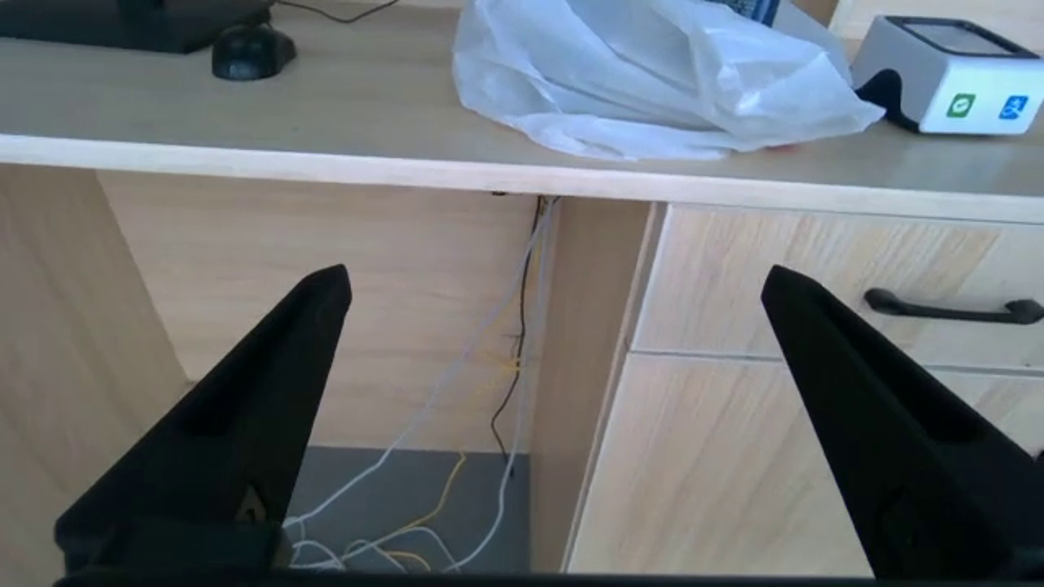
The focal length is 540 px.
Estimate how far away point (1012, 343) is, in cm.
41.0
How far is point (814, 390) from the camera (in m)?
0.11
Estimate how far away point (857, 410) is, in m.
0.09
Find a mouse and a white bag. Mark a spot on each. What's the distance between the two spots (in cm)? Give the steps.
Mouse: pixel (252, 54), depth ≈ 42.3 cm
White bag: pixel (625, 79), depth ≈ 31.4 cm
Difference across the image ≈ 28.2 cm
Depth difference = 42.3 − 31.4 = 10.9 cm
Distance = √(difference across the image² + depth difference²) = √(28.2² + 10.9²) = 30.2 cm
